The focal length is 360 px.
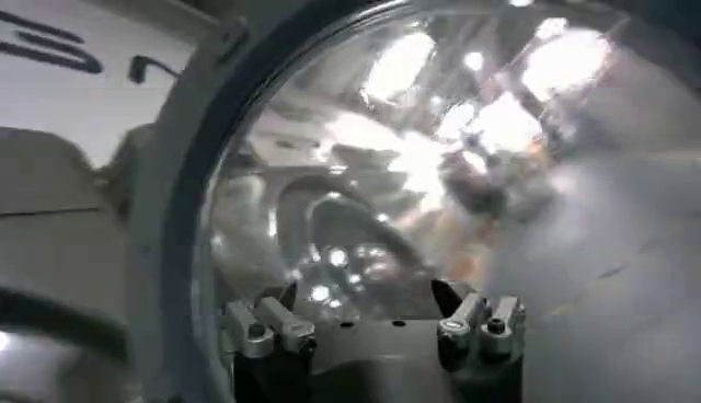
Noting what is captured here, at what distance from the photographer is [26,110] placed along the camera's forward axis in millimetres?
1400

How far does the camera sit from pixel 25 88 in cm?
147.2

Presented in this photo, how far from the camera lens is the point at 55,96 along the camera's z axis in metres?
1.538
